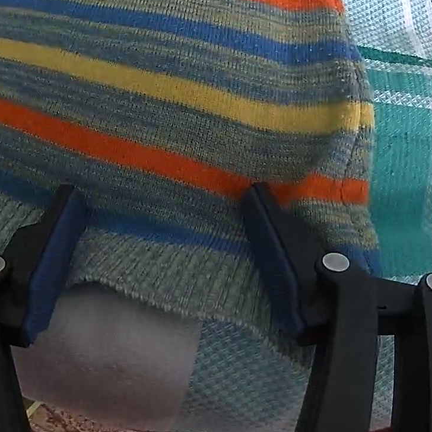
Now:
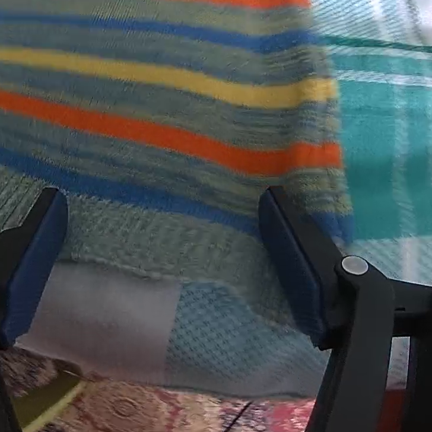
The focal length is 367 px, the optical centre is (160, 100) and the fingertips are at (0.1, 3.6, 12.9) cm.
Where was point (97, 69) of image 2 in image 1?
[97, 74]
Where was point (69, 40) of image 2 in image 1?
[63, 34]
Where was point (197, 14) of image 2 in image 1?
[217, 12]
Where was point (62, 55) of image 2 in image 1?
[55, 53]
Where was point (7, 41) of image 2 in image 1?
out of view
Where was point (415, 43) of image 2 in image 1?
out of view
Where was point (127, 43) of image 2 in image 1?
[134, 44]
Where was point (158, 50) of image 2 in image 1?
[170, 56]
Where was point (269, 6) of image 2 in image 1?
[299, 8]
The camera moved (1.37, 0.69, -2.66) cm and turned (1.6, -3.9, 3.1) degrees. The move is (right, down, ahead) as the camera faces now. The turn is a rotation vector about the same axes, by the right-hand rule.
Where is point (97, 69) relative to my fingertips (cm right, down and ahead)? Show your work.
Same point in image 1: (97, 74)
Lens distortion: small
Corrected for the turn = (97, 74) rotated by (-1.6, 3.9, -3.1) degrees = (122, 87)
Disparity in x = 122 - 97 = 25 px
Pixels from centre = 122 - 160 = -38 px
Depth = (focal length * move right - pixels from centre * move ahead) / disparity = (367 * 1.37 - (-38) * (-2.66)) / 25 = (502.79 - 101.08) / 25 = 401.71 / 25 = 16.1 cm
Right of the camera = (x - centre x) * depth / focal length = (97 - 160) * 16.1 / 367 = -2.8 cm
Down from the camera = (y - centre y) * depth / focal length = (69 - 100) * 16.1 / 367 = -1.4 cm
From the fingertips = (right, down, depth) - fingertips = (-2.8, -1.4, 16.1) - (0.1, 3.6, 12.9) = (-2.9, -5.0, 3.2) cm
If I closed now, would that point be between the fingertips? no
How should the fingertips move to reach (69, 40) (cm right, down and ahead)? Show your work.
Same point in image 1: (63, 34)
Lens distortion: small
Corrected for the turn = (63, 34) rotated by (-1.6, 3.9, -3.1) degrees = (87, 50)
Disparity in x = 87 - 69 = 18 px
Pixels from centre = 87 - 160 = -73 px
Depth = (focal length * move right - pixels from centre * move ahead) / disparity = (367 * 1.37 - (-73) * (-2.66)) / 18 = (502.79 - 194.18) / 18 = 308.61 / 18 = 17.1 cm
Right of the camera: about -4.4 cm
Down from the camera: about -2.9 cm
From the fingertips = (right, down, depth) - fingertips = (-4.4, -2.9, 17.1) - (0.1, 3.6, 12.9) = (-4.5, -6.5, 4.2) cm
If I closed now, would that point be between the fingertips? no
